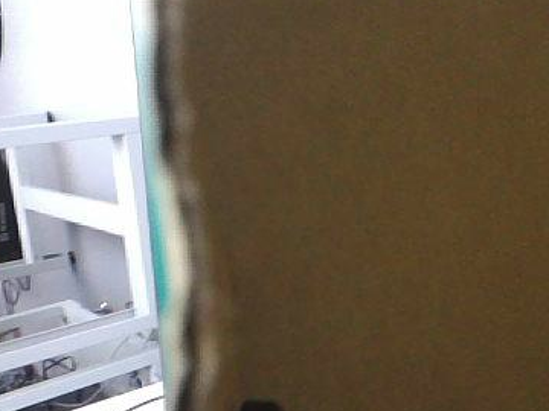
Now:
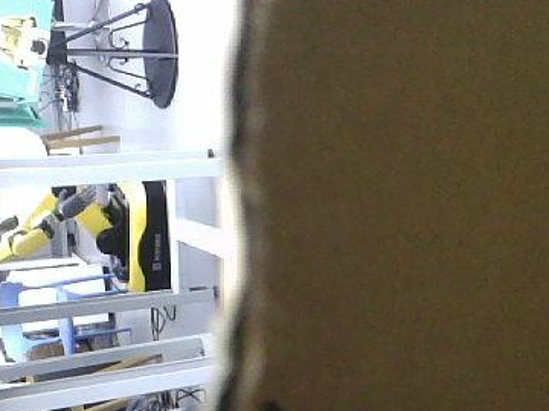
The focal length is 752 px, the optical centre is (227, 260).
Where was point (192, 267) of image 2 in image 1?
[44, 234]
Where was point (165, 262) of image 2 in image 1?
[13, 232]
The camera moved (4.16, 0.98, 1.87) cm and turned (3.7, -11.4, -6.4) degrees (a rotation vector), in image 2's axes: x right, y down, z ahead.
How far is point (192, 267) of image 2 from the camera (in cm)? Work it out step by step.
Match in image 1: (44, 234)
Lens distortion: small
Without the rotation = (44, 234) rotated by (-3.7, 11.4, 6.4) degrees = (198, 271)
Shift in x = 198 − 192 = 6 px, too small to triangulate
Estimated depth ≈ 421.4 cm
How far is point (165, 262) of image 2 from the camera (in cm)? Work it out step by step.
Match in image 1: (13, 232)
Lens distortion: small
Without the rotation = (13, 232) rotated by (-3.7, 11.4, 6.4) degrees = (169, 266)
Shift in x = 169 − 165 = 4 px, too small to triangulate
Estimated depth ≈ 431.4 cm
